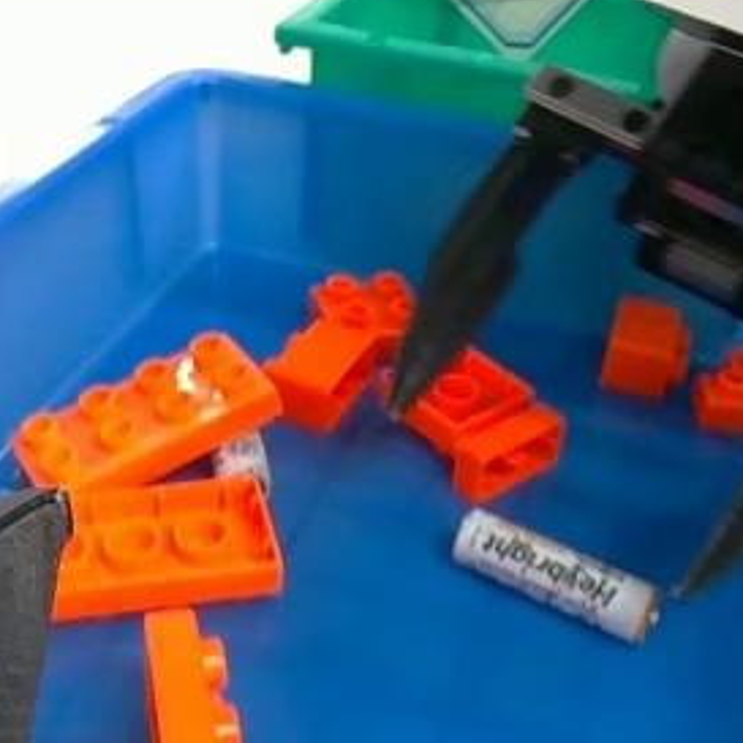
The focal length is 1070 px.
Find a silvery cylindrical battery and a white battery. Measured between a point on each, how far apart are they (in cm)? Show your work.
Silvery cylindrical battery: at (578, 586), depth ≈ 23.3 cm
White battery: at (246, 453), depth ≈ 25.9 cm
Gap in the image plane ≈ 8.0 cm
Depth gap = 25.9 - 23.3 = 2.6 cm
Distance = √(gap in the image plane² + depth gap²) = √(8.0² + 2.6²) = 8.4 cm
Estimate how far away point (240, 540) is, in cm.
24.2
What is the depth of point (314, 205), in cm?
34.2
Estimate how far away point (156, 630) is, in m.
0.197
